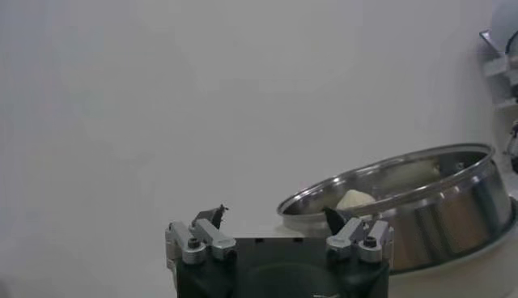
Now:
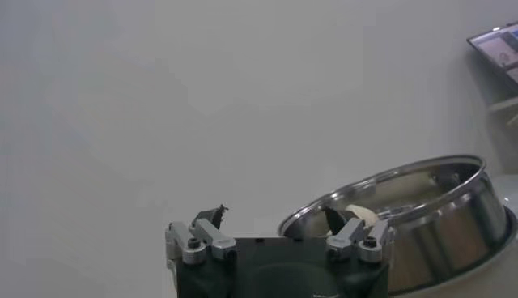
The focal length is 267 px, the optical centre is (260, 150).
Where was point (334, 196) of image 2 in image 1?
[336, 181]
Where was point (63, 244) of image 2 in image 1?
[62, 218]
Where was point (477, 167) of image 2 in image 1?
[484, 154]
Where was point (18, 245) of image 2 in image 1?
[18, 218]
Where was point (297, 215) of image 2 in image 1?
[297, 197]
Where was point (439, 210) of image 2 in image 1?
[441, 194]
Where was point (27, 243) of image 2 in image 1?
[27, 216]
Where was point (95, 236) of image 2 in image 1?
[95, 212]
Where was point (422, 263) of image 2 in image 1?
[422, 245]
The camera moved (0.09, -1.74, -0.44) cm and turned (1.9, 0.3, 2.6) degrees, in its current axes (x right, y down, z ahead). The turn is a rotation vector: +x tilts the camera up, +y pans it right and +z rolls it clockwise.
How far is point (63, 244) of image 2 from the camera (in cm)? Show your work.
Match in image 1: (62, 218)
Lens distortion: small
Corrected for the turn = (62, 218) rotated by (-1.9, -0.3, -2.6) degrees = (61, 237)
Parallax in y = 237 − 244 = -7 px, too small to triangulate
Depth by eye ≈ 65.1 cm
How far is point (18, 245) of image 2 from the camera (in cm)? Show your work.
Match in image 1: (18, 218)
Lens distortion: small
Corrected for the turn = (18, 218) rotated by (-1.9, -0.3, -2.6) degrees = (17, 239)
Parallax in y = 239 − 245 = -6 px, too small to triangulate
Depth by eye ≈ 63.6 cm
